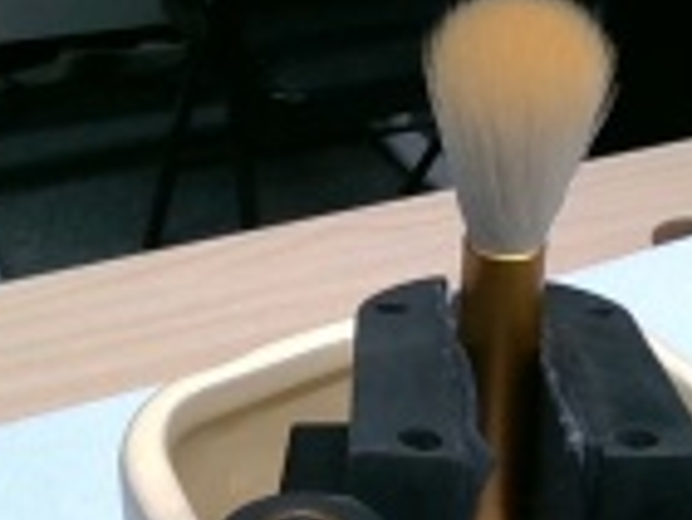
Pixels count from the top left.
What depth would a depth sensor at the camera report for the makeup brush seen at x=512, y=193?
A: 5.4 cm
B: 9.3 cm
Answer: B
how far is the makeup brush seen at x=512, y=193 from the cream cup seen at x=184, y=458 in real life
A: 3.8 cm
B: 7.3 cm
Answer: B
Can you tell me which is farther away, the spot at pixel x=110, y=463 or the cream cup seen at x=184, y=458?
A: the cream cup seen at x=184, y=458
B: the spot at pixel x=110, y=463
Answer: B
Find which of the spot at pixel x=517, y=453 and the spot at pixel x=90, y=7 lies farther from the camera.
A: the spot at pixel x=517, y=453
B: the spot at pixel x=90, y=7
Answer: B
